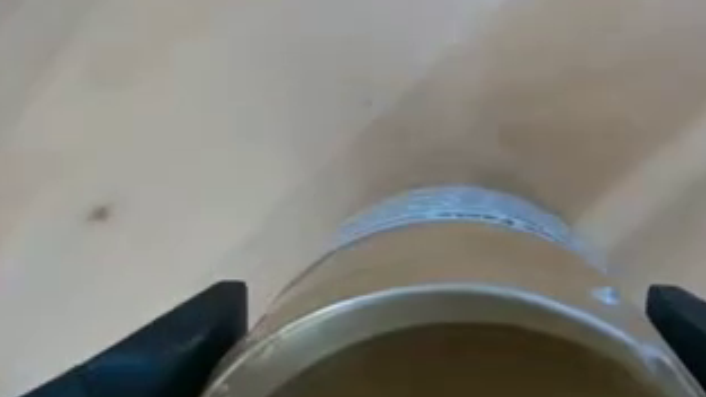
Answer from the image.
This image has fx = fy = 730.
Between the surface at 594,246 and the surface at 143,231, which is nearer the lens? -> The surface at 594,246.
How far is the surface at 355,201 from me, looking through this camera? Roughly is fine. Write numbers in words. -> Eighteen centimetres.
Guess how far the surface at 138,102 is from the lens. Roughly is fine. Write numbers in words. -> Eighteen centimetres.
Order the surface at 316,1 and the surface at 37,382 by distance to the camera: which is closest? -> The surface at 316,1.
